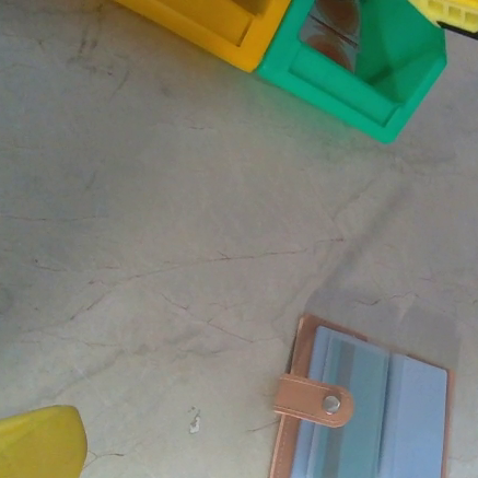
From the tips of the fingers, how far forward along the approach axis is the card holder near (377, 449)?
About 5.2 inches.
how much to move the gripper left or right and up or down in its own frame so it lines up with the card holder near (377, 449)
Right by 2.1 inches, then down by 6.3 inches.
